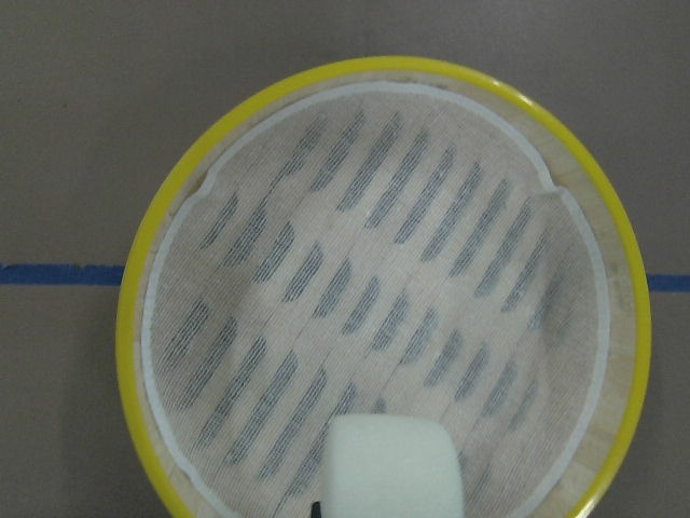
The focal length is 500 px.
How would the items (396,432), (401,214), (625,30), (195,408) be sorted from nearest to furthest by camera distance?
(396,432)
(195,408)
(401,214)
(625,30)

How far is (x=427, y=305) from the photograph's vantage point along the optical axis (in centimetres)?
23.7

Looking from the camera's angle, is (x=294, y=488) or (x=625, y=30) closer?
(x=294, y=488)

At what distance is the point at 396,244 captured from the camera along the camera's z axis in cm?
23.6

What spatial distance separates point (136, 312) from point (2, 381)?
0.101m

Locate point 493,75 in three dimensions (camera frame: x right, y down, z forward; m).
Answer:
(0.081, -0.103, 0.275)

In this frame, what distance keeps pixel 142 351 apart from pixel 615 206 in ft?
0.675

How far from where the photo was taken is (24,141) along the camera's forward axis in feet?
0.789

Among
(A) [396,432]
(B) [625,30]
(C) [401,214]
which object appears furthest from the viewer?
(B) [625,30]

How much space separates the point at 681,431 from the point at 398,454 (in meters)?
0.240

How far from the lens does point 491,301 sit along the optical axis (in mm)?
242

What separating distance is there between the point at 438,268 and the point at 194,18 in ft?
0.569

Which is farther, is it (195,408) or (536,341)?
(536,341)

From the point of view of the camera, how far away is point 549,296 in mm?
245

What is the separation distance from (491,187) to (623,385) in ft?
0.353

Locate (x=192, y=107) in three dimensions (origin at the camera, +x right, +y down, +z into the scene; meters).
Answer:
(-0.076, -0.077, 0.249)

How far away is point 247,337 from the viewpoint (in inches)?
8.70

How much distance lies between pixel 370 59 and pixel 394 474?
0.506 feet

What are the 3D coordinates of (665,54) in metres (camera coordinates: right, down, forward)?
(0.188, -0.122, 0.293)

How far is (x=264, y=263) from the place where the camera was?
22.4 centimetres

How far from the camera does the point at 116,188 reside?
244 mm

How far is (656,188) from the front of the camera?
288 millimetres

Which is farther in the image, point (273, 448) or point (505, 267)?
point (505, 267)
